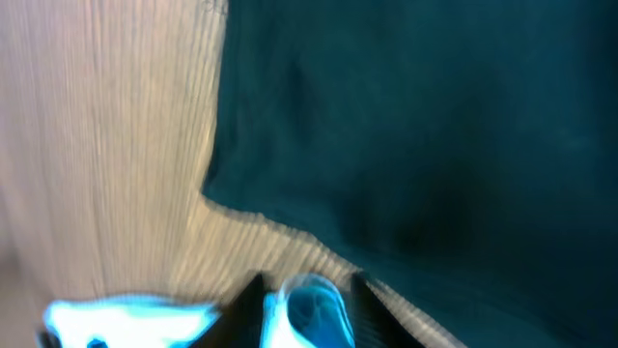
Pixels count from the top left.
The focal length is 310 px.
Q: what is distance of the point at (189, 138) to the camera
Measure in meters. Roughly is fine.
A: Its depth is about 0.19 m.
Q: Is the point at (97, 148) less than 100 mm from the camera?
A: No
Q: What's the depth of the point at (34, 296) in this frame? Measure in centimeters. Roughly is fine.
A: Around 63 cm.
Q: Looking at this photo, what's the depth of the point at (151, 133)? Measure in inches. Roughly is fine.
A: Around 8 in.
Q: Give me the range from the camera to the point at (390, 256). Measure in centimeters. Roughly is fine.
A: Close to 14 cm.
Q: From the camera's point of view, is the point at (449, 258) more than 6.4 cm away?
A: Yes
